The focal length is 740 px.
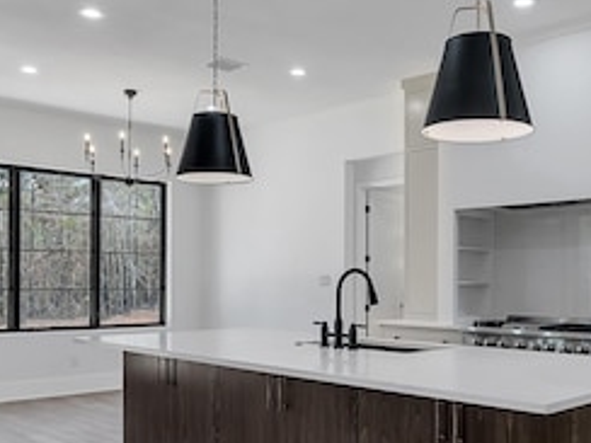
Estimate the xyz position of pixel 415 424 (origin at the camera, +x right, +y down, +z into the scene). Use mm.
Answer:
(433, 733, 2562)

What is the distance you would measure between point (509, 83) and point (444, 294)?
9.83 ft

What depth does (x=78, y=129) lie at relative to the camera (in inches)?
314

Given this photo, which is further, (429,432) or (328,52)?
(328,52)

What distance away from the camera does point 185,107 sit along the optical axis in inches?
295

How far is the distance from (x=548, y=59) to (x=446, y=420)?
330 centimetres

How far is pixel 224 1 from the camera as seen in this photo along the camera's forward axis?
463 centimetres

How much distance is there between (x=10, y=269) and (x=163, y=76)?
8.76 feet

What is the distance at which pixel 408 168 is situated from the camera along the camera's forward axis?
5.94 m

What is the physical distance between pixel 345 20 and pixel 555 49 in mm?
1425

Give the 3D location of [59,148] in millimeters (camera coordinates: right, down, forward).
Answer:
(-2399, -718, 7834)

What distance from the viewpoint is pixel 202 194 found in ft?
29.2

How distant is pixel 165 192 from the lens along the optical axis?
28.5 feet

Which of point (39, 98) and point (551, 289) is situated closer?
point (551, 289)

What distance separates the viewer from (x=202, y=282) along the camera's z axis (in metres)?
8.86

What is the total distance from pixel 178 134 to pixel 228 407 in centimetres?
571

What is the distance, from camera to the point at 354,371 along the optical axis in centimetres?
265

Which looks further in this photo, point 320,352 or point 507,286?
point 507,286

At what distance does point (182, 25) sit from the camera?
509 centimetres

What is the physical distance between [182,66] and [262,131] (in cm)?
230

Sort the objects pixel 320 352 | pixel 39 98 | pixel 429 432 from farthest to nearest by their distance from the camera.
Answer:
pixel 39 98 > pixel 320 352 > pixel 429 432

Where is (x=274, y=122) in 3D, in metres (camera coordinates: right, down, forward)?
(-0.20, -1.05, 8.12)

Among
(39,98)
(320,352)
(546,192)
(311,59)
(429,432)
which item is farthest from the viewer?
(39,98)
